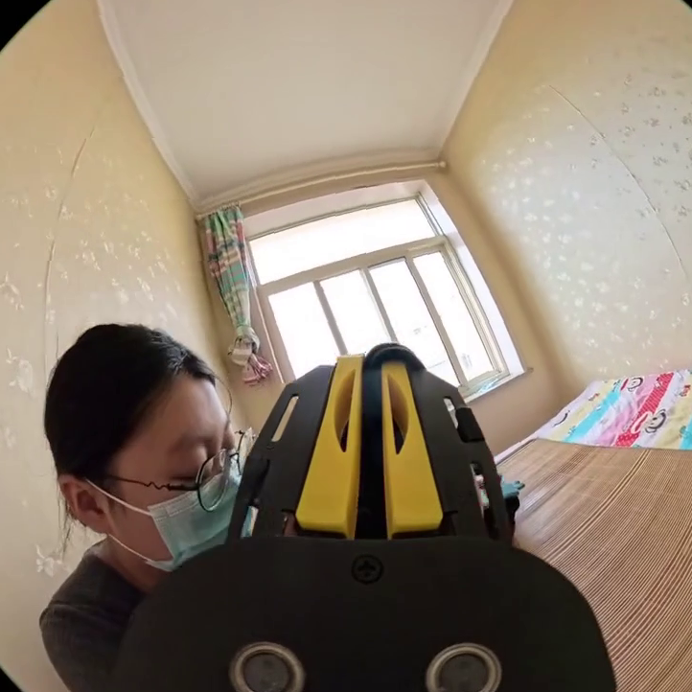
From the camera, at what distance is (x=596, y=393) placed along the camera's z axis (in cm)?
134.2

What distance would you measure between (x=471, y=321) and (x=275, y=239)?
203.0 cm

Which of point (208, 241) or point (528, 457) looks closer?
point (528, 457)

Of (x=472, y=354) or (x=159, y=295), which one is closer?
(x=159, y=295)

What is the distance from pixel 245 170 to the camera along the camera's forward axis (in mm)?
2007

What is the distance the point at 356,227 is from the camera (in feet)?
8.335

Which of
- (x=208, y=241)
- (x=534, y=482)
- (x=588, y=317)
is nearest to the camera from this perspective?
(x=534, y=482)

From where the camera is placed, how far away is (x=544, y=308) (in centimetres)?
189.0

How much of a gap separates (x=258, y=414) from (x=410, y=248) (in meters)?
1.986

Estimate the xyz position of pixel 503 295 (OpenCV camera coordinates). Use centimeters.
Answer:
(139.5, -46.7, 213.0)

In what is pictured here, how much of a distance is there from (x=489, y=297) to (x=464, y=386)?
82.8 centimetres

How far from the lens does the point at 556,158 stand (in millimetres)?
1245

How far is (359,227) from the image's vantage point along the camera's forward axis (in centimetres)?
254.1

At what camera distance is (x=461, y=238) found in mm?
2267

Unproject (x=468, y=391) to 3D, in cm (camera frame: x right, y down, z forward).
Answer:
(100.6, 36.8, 205.4)

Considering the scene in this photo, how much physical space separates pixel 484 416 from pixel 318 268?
1.878m

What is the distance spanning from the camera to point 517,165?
160.0 cm

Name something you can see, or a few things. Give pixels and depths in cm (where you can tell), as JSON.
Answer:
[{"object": "window", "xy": [366, 294]}, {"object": "curtain", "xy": [232, 286], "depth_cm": 194.2}]
